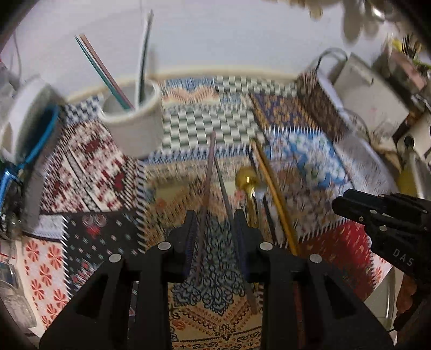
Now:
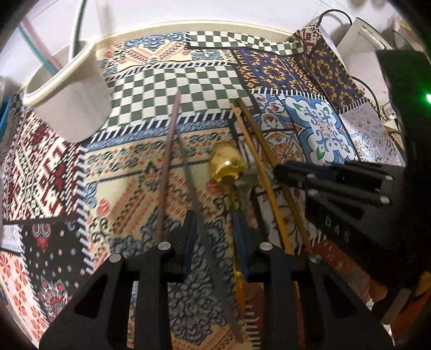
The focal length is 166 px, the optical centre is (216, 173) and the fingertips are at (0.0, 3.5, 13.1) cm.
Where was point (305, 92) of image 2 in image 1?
[305, 128]
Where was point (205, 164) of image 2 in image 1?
[233, 180]
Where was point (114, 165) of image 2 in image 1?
[170, 178]
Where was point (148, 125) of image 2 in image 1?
[194, 152]
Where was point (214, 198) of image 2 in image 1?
[239, 202]
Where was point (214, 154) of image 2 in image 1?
[239, 174]
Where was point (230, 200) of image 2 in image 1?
[250, 204]
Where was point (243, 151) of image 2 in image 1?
[258, 173]
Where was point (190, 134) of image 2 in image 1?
[223, 161]
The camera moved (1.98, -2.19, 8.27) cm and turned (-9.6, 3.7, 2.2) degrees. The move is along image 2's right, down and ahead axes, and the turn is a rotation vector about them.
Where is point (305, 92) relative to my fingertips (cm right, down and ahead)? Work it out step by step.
In image 1: (305, 128)
Lens distortion: too large to triangulate
Estimated depth ≈ 22.9 cm
Right of the camera ≈ 15.2 cm
Down from the camera ≈ -13.8 cm
From the fingertips = (right, down, depth) - fingertips = (15.2, -13.8, 22.9) - (0.0, 3.5, 13.1) = (15.2, -17.3, 9.8) cm
If I closed now, would that point be between the fingertips? no
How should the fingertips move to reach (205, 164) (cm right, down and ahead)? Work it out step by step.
In image 1: (233, 180)
Lens distortion: small
Corrected for the turn = (233, 180) rotated by (9.6, -3.7, -2.2) degrees = (222, 152)
Shift in x = 222 - 205 = 17 px
Pixels from centre = 222 - 216 = 6 px
Depth = (focal length × move right - pixels from centre × move ahead) / shift = (166 × 1.98 - 6 × 8.27) / 17 = (328.68 - 49.62) / 17 = 279.06 / 17 = 16.4 cm
Right of the camera = (x - centre x) × depth / focal length = (205 - 216) × 16.4 / 166 = -1.1 cm
Down from the camera = (y - centre y) × depth / focal length = (164 - 173) × 16.4 / 166 = -0.9 cm
From the fingertips = (right, down, depth) - fingertips = (-1.1, -0.9, 16.4) - (0.0, 3.5, 13.1) = (-1.1, -4.4, 3.3) cm
If I closed now, would that point be between the fingertips? no
